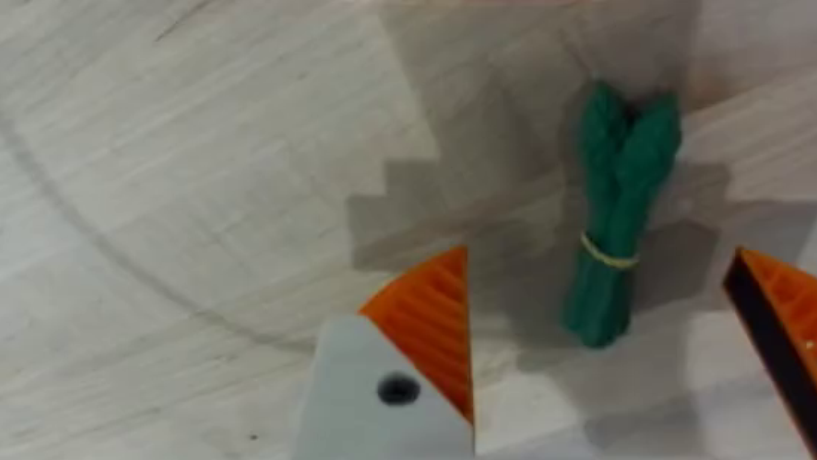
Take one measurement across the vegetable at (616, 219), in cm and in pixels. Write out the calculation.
True size ~ 8.9 cm
Opposite edges: (596, 347), (635, 103)
Size in the image = sqrt((635 - 596)**2 + (347 - 103)**2) = 247 px
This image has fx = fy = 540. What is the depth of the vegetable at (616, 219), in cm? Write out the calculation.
Depth = focal length * true size / size in the image = 540 * 8.9 / 247 = 19.5 cm
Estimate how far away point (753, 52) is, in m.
0.181
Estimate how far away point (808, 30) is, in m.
0.178
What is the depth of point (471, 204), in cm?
20.4
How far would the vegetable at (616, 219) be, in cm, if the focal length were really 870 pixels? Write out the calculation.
Depth = focal length * true size / size in the image = 870 * 8.9 / 247 = 31.3 cm
